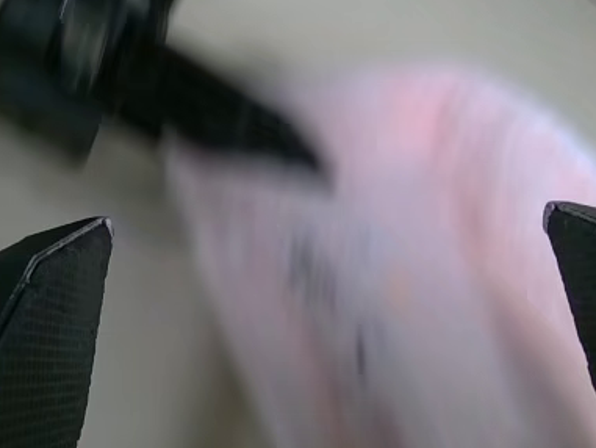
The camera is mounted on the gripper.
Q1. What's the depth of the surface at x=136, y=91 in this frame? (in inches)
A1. 6.3

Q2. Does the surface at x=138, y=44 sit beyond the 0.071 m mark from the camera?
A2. yes

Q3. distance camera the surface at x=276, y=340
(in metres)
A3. 0.178

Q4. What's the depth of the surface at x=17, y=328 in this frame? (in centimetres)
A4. 6.7

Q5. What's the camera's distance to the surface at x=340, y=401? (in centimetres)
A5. 16.8

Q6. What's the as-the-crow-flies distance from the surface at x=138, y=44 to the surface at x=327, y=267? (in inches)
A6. 3.5

